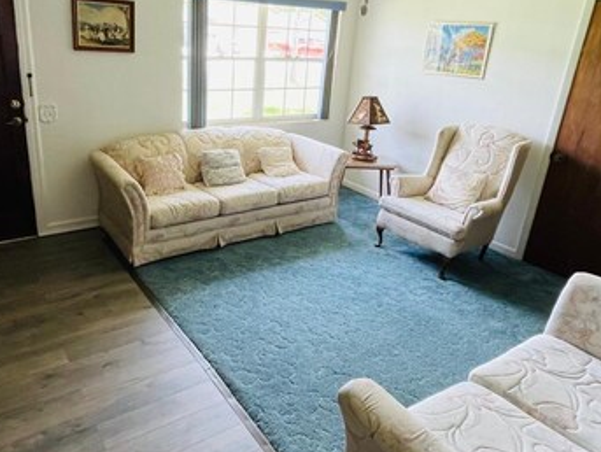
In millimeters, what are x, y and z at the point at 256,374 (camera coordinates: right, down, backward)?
(-244, 744, -2322)

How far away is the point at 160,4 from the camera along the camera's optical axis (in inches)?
132

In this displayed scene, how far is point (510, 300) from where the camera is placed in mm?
3345

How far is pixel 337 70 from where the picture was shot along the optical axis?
4881 mm

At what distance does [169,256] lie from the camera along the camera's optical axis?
3.26 m

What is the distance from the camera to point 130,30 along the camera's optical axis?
3263 mm

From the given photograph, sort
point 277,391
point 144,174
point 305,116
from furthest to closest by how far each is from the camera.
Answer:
1. point 305,116
2. point 144,174
3. point 277,391

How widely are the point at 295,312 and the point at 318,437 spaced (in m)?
0.91

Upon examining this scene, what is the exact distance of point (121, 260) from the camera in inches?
126

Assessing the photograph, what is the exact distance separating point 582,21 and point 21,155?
166 inches

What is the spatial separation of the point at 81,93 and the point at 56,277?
144 cm

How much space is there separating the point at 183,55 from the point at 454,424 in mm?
3320

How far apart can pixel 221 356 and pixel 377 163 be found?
9.15ft

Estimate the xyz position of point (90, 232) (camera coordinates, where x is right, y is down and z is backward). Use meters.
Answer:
(-1.80, 0.05, -3.56)

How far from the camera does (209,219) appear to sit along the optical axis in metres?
3.37

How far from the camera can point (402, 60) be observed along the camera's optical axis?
447cm

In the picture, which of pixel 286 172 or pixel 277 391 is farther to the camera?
pixel 286 172

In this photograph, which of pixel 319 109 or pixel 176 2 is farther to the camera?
pixel 319 109

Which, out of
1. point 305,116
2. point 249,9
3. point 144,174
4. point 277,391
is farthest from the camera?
point 305,116

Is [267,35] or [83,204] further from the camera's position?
[267,35]

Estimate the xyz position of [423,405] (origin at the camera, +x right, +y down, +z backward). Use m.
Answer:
(0.42, 0.63, -1.72)

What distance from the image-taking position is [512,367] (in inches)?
75.2

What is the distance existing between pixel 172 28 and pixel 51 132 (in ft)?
4.30
